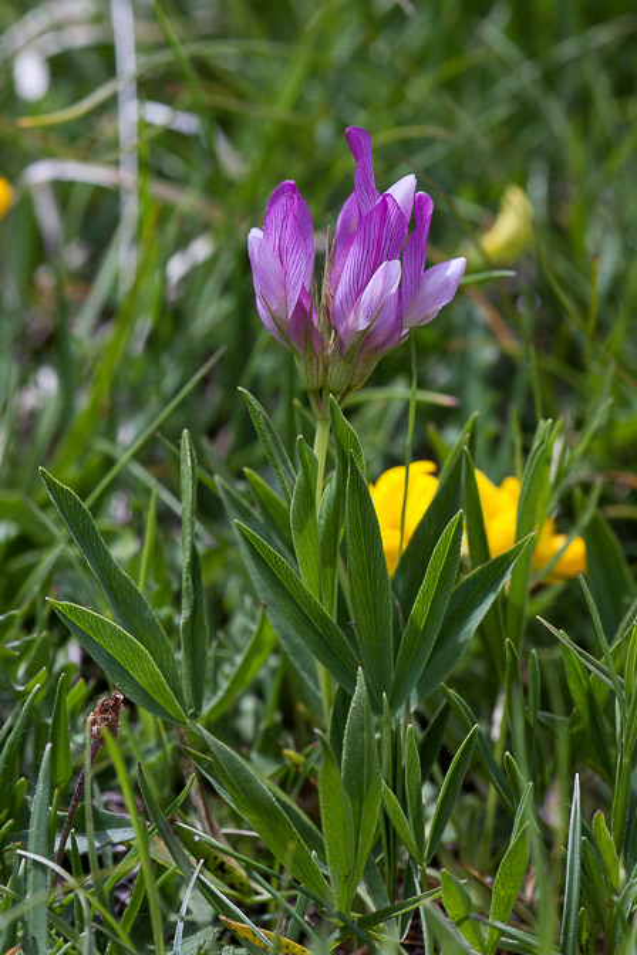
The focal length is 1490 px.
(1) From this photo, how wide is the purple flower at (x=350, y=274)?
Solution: around 3 centimetres
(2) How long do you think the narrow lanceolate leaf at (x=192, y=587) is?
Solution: around 4 centimetres
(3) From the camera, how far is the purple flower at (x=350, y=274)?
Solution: around 20 centimetres
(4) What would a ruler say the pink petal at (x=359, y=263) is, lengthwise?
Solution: around 2 centimetres
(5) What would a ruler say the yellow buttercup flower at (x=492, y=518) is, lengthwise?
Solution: around 4 centimetres
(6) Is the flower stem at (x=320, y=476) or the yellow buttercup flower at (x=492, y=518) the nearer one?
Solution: the flower stem
